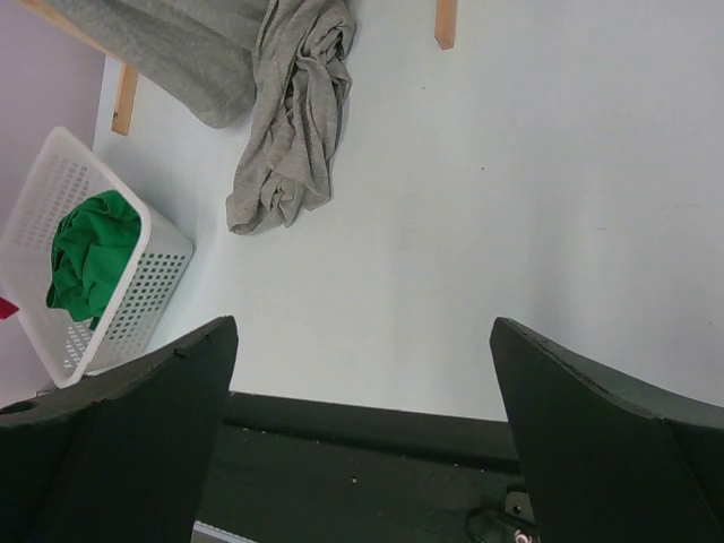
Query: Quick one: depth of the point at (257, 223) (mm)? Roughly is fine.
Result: 551
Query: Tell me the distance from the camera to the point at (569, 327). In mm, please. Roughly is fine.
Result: 367
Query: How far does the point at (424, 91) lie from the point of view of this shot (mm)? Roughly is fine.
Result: 470
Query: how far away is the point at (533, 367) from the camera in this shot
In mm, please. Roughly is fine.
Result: 113
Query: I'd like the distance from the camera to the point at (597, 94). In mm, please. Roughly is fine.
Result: 381
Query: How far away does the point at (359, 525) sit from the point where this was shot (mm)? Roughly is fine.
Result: 434
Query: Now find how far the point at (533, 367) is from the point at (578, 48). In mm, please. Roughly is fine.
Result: 391
